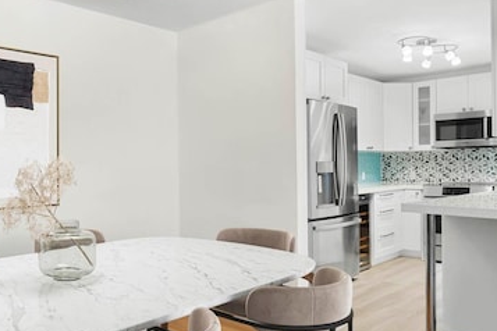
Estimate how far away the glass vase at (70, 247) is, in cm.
175.3
